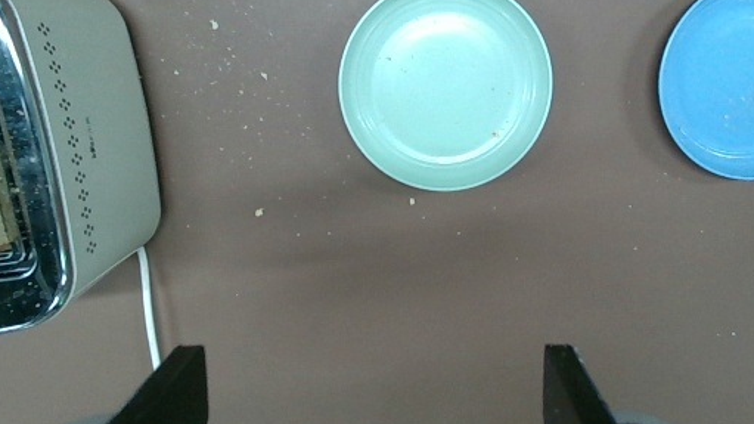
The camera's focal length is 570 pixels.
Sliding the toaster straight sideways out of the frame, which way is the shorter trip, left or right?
Left

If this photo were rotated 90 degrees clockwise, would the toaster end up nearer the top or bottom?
Top

